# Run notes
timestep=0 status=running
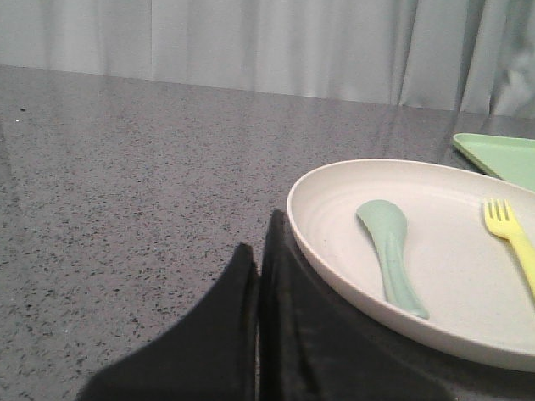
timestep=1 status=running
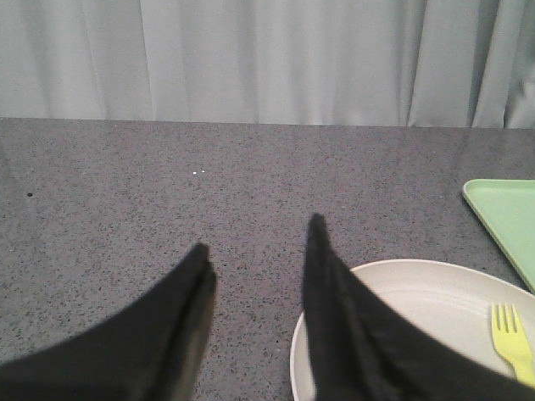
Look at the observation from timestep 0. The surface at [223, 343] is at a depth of 70 mm.
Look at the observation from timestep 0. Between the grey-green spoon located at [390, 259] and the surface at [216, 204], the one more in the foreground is the grey-green spoon located at [390, 259].
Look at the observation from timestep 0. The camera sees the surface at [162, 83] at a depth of 728 mm.
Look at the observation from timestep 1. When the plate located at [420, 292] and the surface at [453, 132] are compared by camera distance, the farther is the surface at [453, 132].
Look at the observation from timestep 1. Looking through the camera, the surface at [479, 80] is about 677 mm away.
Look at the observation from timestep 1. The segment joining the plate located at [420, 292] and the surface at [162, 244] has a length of 257 mm.
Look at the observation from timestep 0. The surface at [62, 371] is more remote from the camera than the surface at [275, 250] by 70 mm.
